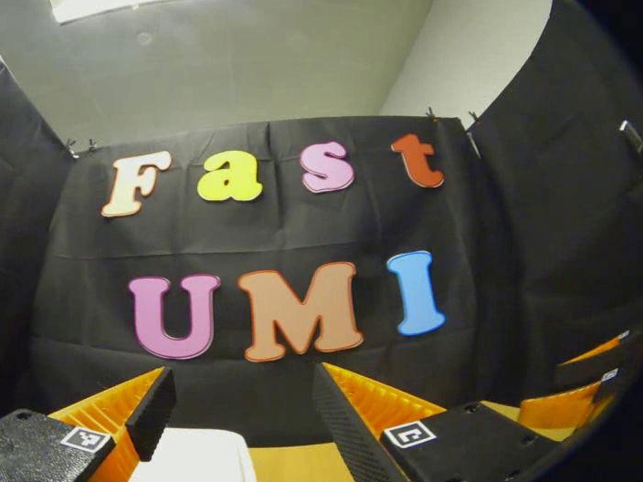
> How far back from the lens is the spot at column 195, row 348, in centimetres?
69.0 centimetres
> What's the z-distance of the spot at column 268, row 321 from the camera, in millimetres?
748 millimetres
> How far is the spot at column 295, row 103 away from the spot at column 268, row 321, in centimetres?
186.1 centimetres
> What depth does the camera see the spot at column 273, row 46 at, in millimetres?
1411 millimetres
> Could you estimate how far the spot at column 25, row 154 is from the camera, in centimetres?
51.9 centimetres
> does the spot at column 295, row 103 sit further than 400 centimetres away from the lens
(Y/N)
N
